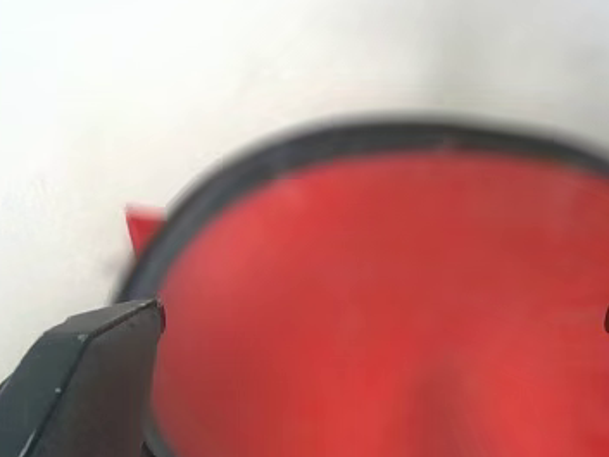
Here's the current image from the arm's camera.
Given point (180, 264) and point (28, 380), return the one farther from the camera.
Answer: point (180, 264)
Range to point (50, 423)?
Answer: ~6.4 cm
In this image, is point (582, 157) over 10 cm away from the camera? (yes/no)
Answer: yes
Say how far point (582, 157) is from point (302, 52).
Answer: ~15.6 cm
What depth would a depth sensor at the camera report for point (81, 359)?
Answer: ~7.2 cm
